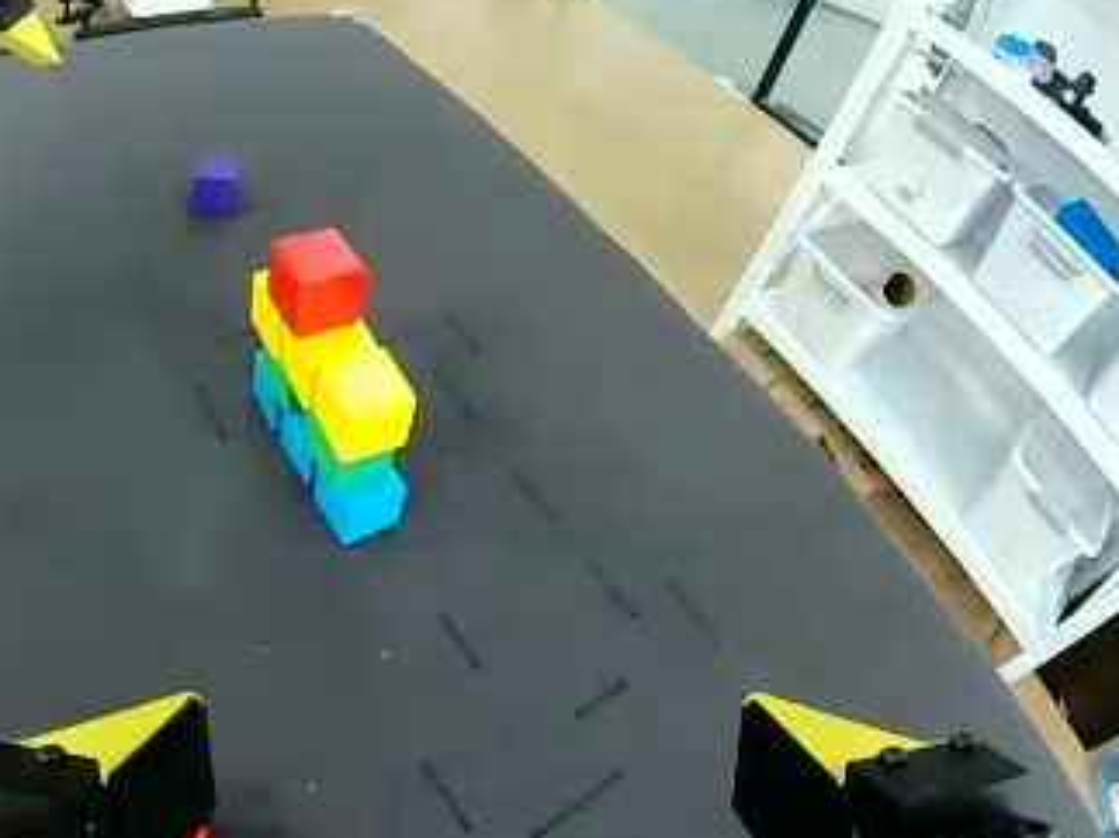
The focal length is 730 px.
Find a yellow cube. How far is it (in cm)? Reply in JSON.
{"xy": [365, 403], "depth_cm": 27.7}
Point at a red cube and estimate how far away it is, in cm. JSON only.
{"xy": [320, 282], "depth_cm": 26.9}
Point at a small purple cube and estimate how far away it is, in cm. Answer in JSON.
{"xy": [213, 199], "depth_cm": 44.9}
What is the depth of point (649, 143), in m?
2.486
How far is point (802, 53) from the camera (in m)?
2.944
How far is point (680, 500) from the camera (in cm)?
41.1
